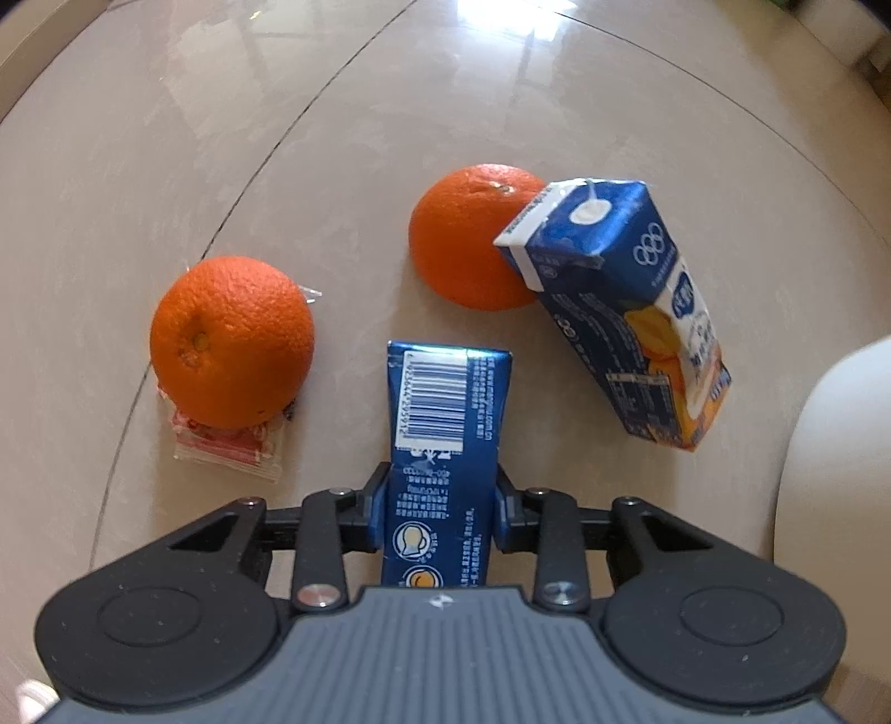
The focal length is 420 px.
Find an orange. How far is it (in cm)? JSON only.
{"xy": [233, 338], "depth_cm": 15.7}
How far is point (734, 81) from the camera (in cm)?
26.0
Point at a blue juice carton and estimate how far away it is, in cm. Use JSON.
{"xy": [446, 393], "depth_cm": 13.5}
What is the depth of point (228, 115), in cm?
23.8
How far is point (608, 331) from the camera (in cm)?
16.1
